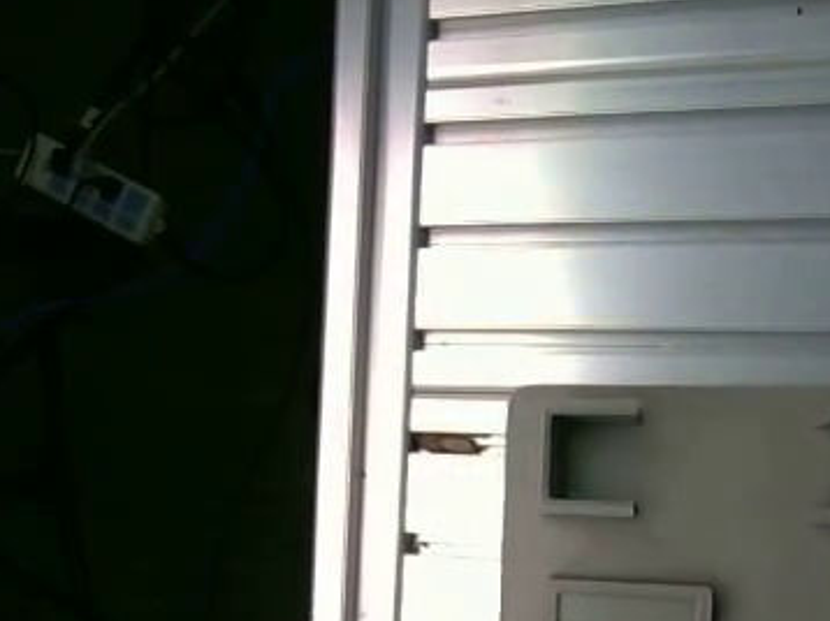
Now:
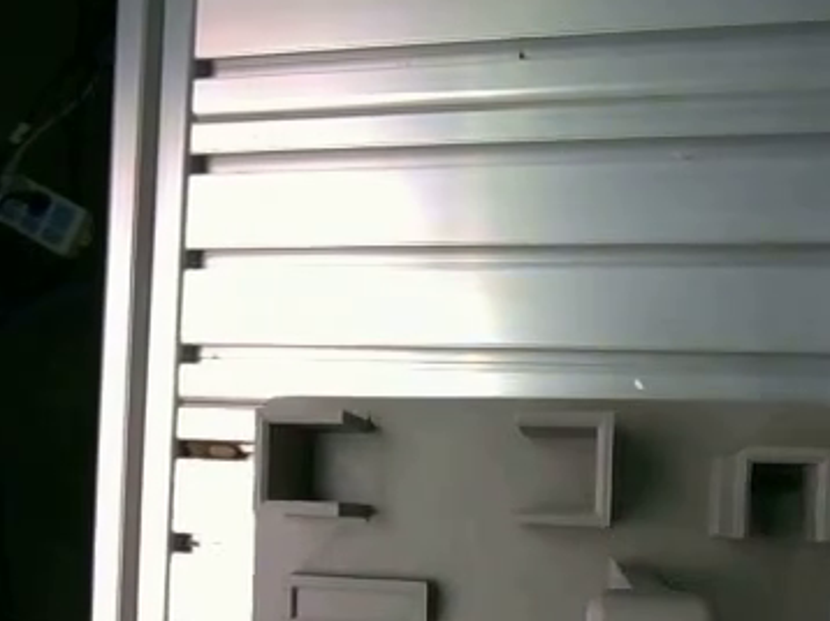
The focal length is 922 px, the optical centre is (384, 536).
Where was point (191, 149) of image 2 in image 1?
[425, 117]
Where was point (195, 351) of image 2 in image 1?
[422, 336]
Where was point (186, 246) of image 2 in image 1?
[419, 223]
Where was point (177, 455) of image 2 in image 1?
[409, 449]
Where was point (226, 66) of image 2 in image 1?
[463, 26]
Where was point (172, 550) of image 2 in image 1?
[403, 551]
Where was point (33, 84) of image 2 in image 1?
[105, 67]
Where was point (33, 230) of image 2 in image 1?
[106, 217]
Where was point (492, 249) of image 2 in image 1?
[766, 223]
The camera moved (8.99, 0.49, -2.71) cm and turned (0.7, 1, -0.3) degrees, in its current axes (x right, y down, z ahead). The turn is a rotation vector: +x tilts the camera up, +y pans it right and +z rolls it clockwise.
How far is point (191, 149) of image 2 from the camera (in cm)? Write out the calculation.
Same point in image 1: (425, 117)
Lens distortion: small
Without the rotation = (425, 117) rotated by (-0.7, -1, 0.3) degrees = (411, 131)
Parallax in x = 411 − 191 = 220 px
Pixels from centre = 411 − 384 = 27 px
Depth = (focal length × move right − pixels from centre × move ahead) ÷ parallax = (922 × 8.99 − 27 × (-2.71)) ÷ 220 = (8288.78 − (-73.17)) ÷ 220 = 8361.95 ÷ 220 = 38.0 cm
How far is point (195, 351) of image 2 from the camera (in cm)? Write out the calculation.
Same point in image 1: (422, 336)
Lens distortion: small
Without the rotation = (422, 336) rotated by (-0.7, -1, 0.3) degrees = (407, 348)
Parallax in x = 407 − 195 = 212 px
Pixels from centre = 407 − 384 = 23 px
Depth = (focal length × move right − pixels from centre × move ahead) ÷ parallax = (922 × 8.99 − 23 × (-2.71)) ÷ 212 = (8288.78 − (-62.33)) ÷ 212 = 8351.11 ÷ 212 = 39.4 cm
